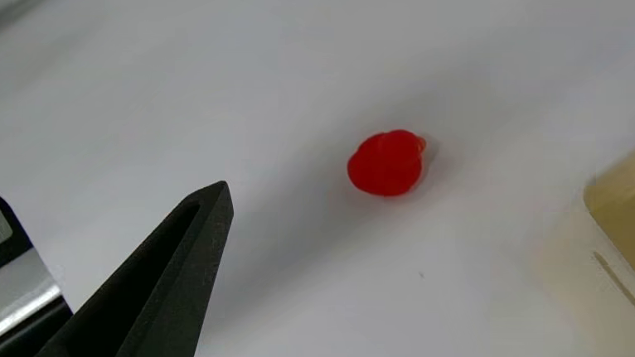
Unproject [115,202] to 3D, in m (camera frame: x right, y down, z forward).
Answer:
(-0.141, 0.018, 0.400)

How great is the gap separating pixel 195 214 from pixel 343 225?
264 mm

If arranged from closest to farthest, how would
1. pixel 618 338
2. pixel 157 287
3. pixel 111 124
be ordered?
pixel 157 287 → pixel 618 338 → pixel 111 124

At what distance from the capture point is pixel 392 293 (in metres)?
0.353

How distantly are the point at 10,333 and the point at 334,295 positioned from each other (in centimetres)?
25.3

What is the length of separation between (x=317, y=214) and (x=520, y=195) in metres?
0.147

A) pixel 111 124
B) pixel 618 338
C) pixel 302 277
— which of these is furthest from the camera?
pixel 111 124

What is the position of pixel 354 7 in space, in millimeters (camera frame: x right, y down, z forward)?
(32, -142, 460)

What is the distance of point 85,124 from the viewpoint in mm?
430

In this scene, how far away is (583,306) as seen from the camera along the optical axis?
315mm

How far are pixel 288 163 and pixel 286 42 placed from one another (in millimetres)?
110

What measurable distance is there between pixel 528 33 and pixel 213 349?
346mm

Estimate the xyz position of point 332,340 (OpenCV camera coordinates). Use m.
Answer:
(0.010, 0.105, 0.342)

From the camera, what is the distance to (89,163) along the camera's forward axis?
415mm

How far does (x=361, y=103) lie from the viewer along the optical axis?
41.9cm

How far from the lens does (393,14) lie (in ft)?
1.491

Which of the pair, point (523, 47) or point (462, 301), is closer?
point (462, 301)

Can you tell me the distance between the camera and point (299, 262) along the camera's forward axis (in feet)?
1.205

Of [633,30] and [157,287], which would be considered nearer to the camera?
[157,287]

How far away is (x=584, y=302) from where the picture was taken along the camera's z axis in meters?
0.312

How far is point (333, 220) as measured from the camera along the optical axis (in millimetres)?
379

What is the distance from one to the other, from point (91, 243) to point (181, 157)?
0.085m
